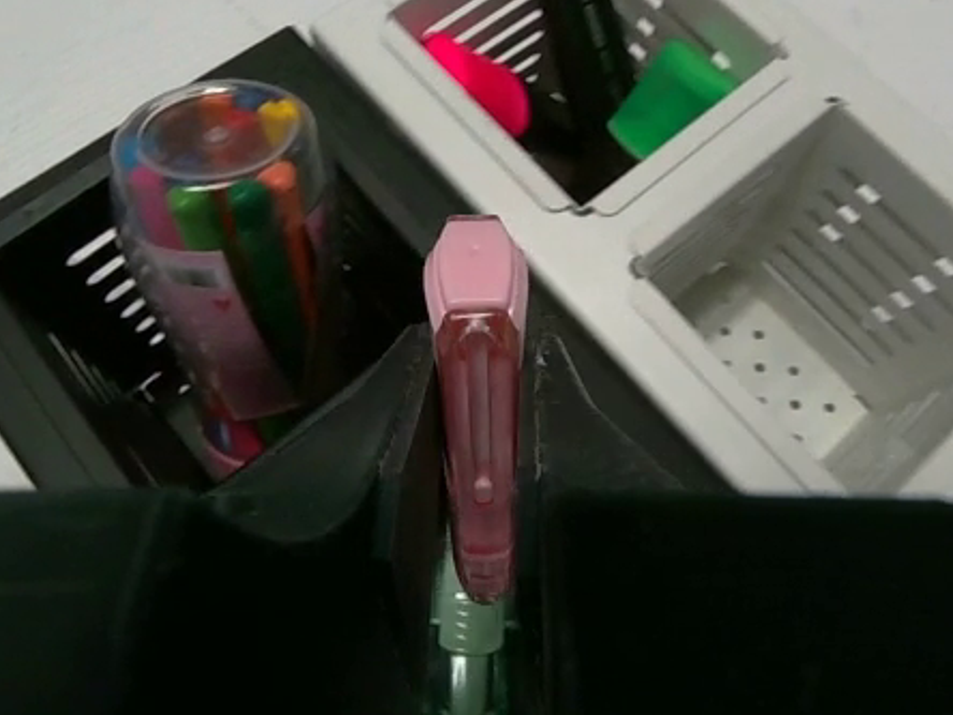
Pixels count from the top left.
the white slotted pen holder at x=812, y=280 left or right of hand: Right
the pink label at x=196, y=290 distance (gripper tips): 0.070 m
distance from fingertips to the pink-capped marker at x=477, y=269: 0.028 m
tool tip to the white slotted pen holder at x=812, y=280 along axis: 0.089 m
